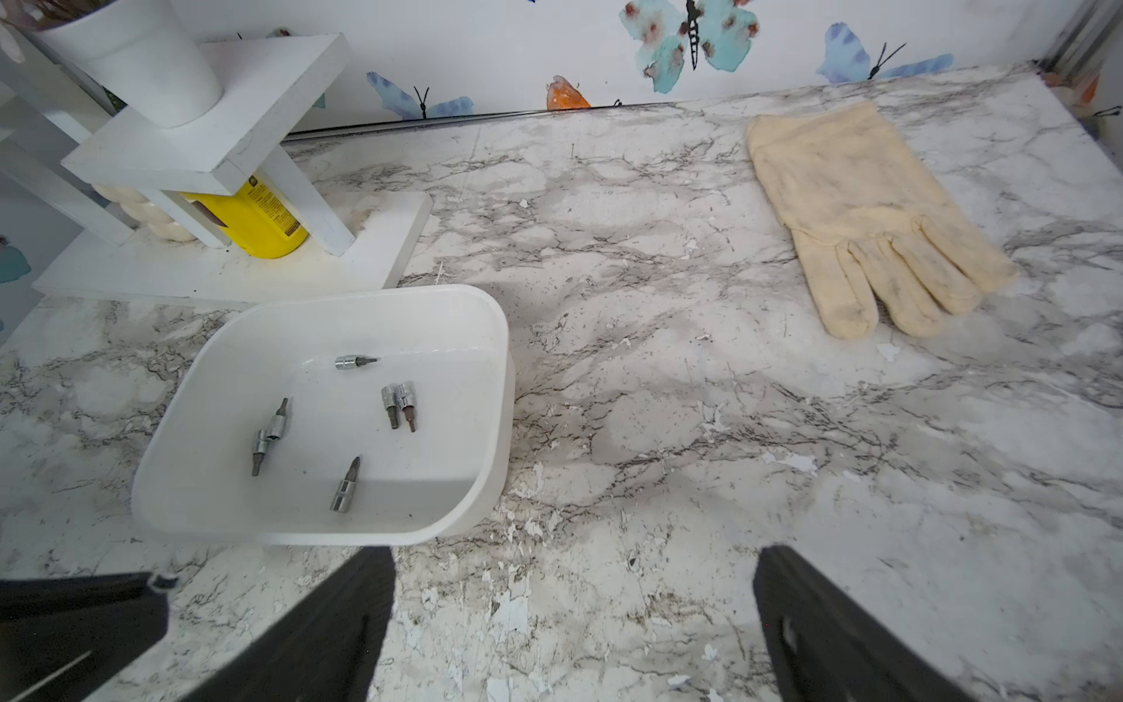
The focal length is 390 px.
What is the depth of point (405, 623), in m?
0.248
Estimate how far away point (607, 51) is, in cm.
45.2
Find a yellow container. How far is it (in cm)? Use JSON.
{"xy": [262, 219], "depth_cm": 36.6}
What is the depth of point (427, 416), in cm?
31.2
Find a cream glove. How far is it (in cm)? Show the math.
Location: (870, 219)
Edges: (762, 116), (942, 322)
Apparent span = sqrt((942 - 762)^2 + (322 - 116)^2) = 274 px
Physical span ≈ 24.1 cm
Distance from the camera = focal length * physical span / apparent span = 390 * 24.1 / 274 = 34.3 cm
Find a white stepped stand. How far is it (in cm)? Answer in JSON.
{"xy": [243, 121], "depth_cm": 25.1}
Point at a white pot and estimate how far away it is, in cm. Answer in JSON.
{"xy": [140, 54], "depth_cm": 22.9}
